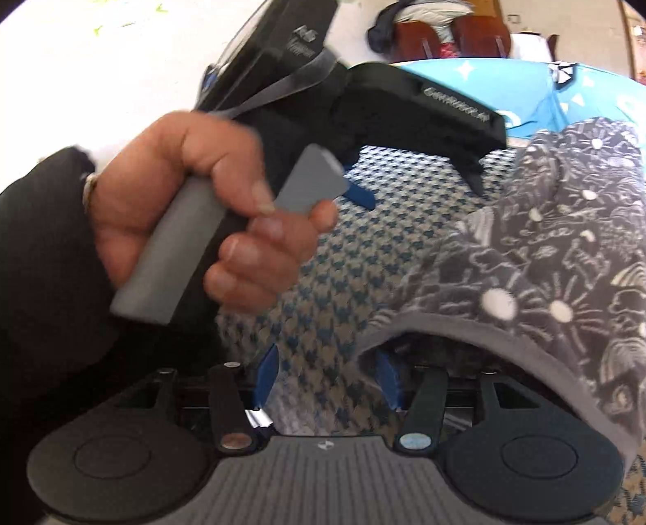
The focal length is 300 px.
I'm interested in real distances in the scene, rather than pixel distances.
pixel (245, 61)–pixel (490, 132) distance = 4 inches
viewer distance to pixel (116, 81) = 30 inches
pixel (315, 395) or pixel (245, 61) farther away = pixel (315, 395)
